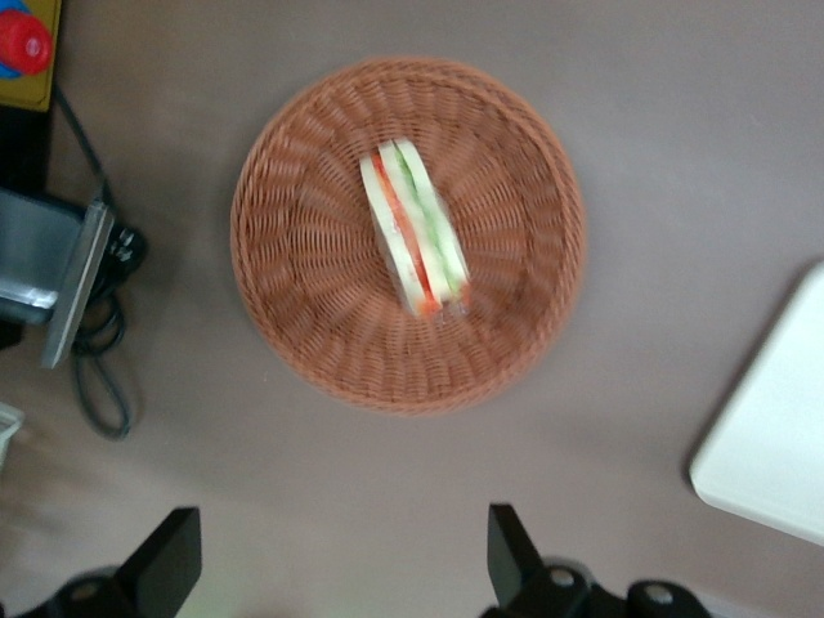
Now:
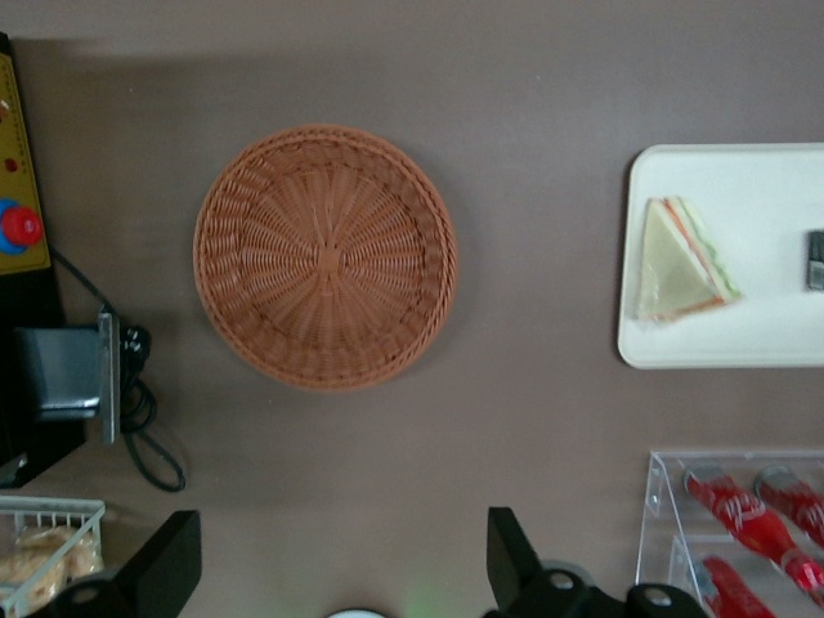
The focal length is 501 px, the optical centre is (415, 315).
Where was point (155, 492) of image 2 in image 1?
[88, 427]
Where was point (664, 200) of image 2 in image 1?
out of view
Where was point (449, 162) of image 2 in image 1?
[600, 182]
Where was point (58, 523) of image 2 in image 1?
out of view
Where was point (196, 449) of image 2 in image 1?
[155, 398]
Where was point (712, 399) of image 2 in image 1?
[764, 560]
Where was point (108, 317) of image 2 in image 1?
[103, 209]
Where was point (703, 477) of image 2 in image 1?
out of view
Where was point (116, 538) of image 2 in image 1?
[23, 461]
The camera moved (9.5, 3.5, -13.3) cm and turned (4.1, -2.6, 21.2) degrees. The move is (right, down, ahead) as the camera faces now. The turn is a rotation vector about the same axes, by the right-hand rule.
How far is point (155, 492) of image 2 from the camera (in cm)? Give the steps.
Match in image 1: (88, 427)
Lens distortion: small
Without the rotation = (88, 427) rotated by (-4.1, 2.6, -21.2) degrees = (179, 569)
Disparity in y = 569 - 492 = 77 px
Pixels from centre = 569 - 315 = 254 px
Depth = (focal length · move down - pixels from centre · move ahead) / disparity = (501 · 3.5 - 254 · (-13.3)) / 77 = (1753.5 - (-3378.2)) / 77 = 5131.7 / 77 = 66.6 cm
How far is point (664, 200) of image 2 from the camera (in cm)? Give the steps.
Match in image 1: out of view, so can't triangulate
Estimated depth ≈ 58.2 cm
